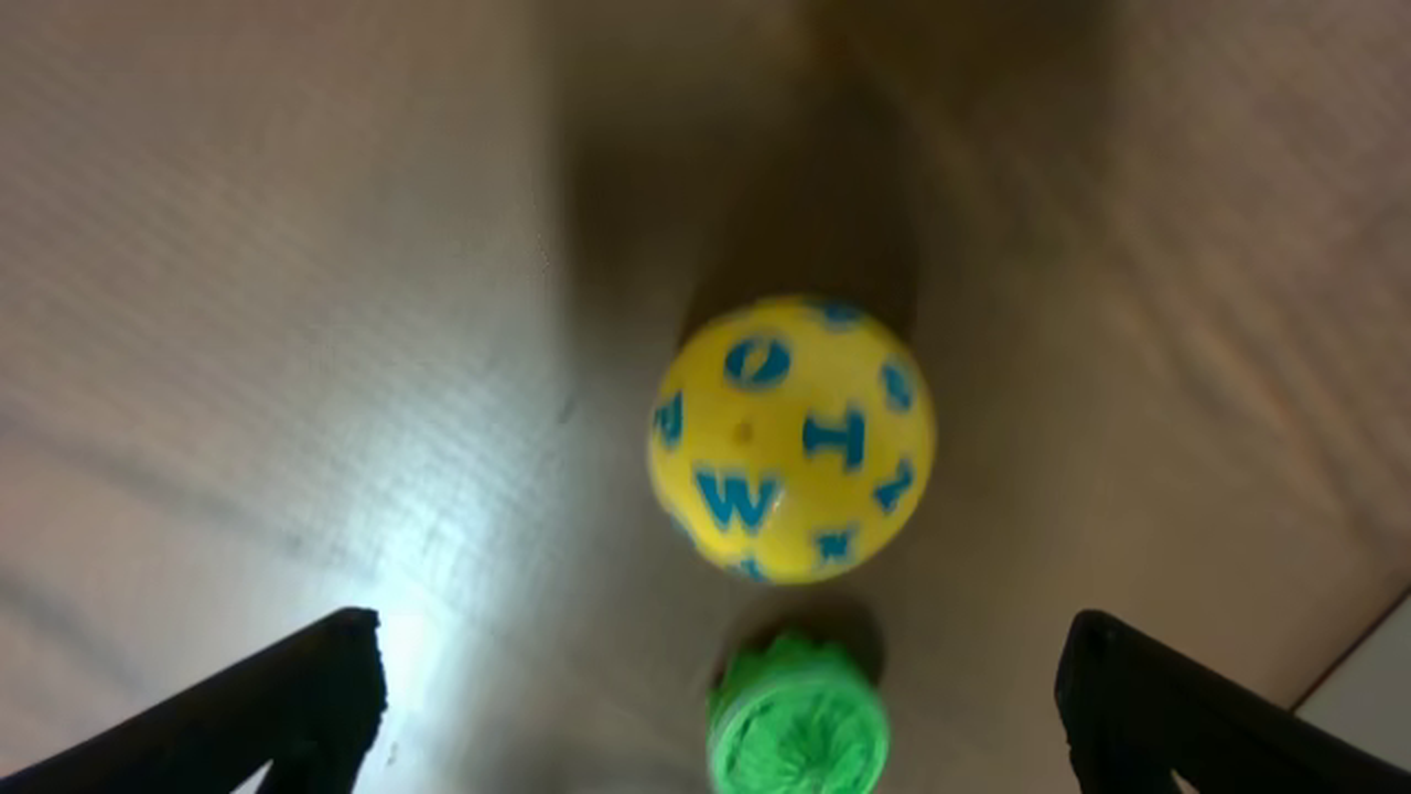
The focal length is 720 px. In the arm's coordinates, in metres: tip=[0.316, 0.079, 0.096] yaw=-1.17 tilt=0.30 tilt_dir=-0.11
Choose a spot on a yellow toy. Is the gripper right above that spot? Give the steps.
Yellow toy: at (790, 442)
Going straight down, the gripper lands at: (648, 444)
Error right in the image: about 0.026 m
Error up in the image: about 0.014 m
Image right, in the arm's axes = (cos(yaw), sin(yaw)) = (cos(-1.17), sin(-1.17)) = (0.390, -0.921)
Image up, in the arm's axes = (-sin(yaw), cos(yaw)) = (0.921, 0.390)
Move = error right * image right + error up * image up = 0.026 * (0.390, -0.921) + 0.014 * (0.921, 0.390) = (0.023, -0.018) m
New position = tip + move = (0.316, 0.079) + (0.023, -0.018) = (0.339, 0.061) m
Length of the move = sqrt(0.023^2 + (-0.018)^2) = 0.029 m
Lined up (within 0.02 m)? 0.029 >= 0.02, so no
